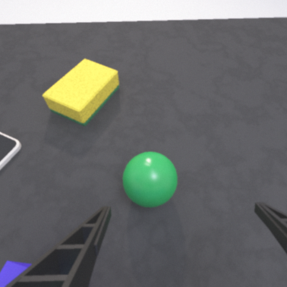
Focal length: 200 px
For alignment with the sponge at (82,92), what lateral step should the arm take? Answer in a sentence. With respect to the gripper tips, the lateral displacement of the sponge at (82,92) is 0.114 m left.
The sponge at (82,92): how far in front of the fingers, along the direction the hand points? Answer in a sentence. Depth-wise, along the approach, the sponge at (82,92) lies in front of the fingers by 0.159 m.
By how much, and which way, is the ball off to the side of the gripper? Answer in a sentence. In the left-right direction, the ball is displaced from the claw by 0.023 m left.
